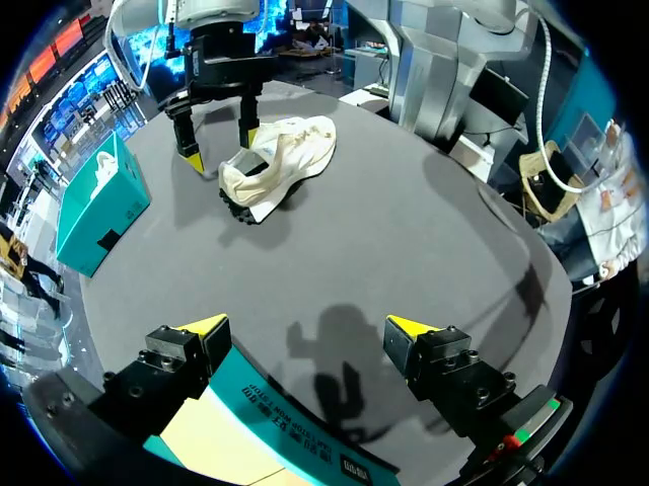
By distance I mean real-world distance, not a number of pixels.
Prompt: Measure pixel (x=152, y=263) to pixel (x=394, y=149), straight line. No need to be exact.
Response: around 0.59 metres

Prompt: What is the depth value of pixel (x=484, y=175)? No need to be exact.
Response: around 0.69 metres

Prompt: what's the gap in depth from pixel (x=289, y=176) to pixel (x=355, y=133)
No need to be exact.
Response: around 0.10 metres

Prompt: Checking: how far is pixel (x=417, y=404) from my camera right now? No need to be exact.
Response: around 0.23 metres

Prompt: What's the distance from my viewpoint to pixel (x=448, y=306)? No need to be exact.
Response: around 0.29 metres

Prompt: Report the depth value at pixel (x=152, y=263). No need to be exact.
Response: around 0.35 metres

